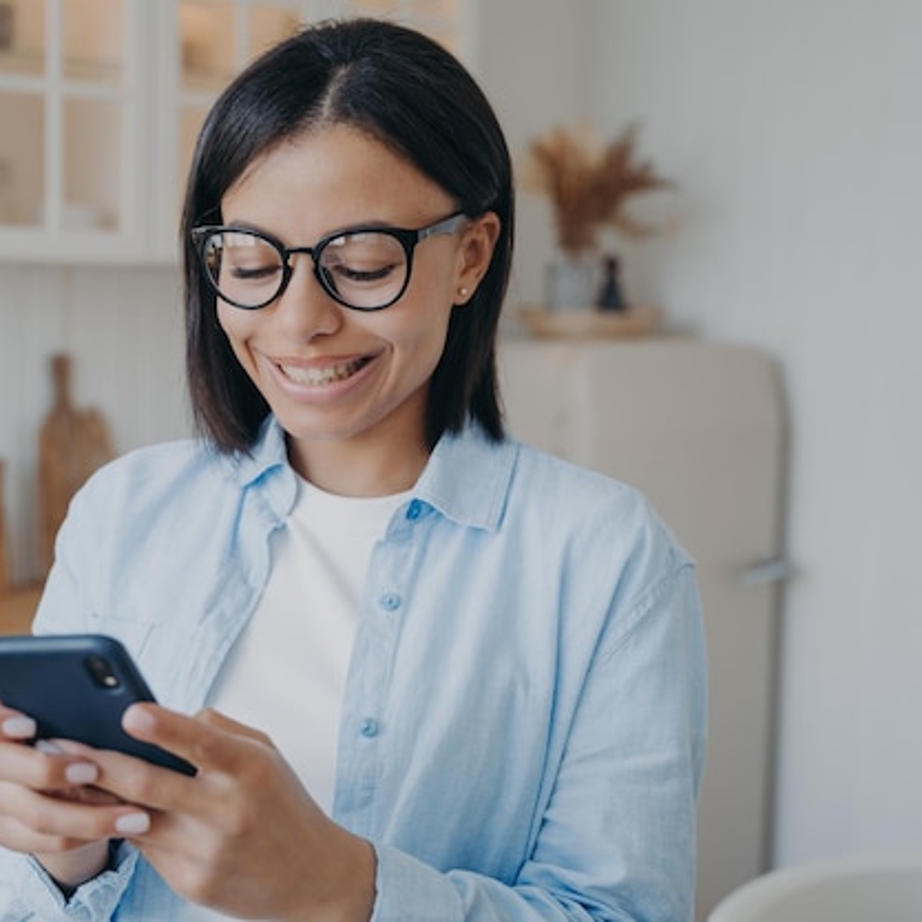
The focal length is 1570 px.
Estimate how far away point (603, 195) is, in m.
3.232
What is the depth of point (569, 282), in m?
3.319
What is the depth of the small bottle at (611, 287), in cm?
330.7
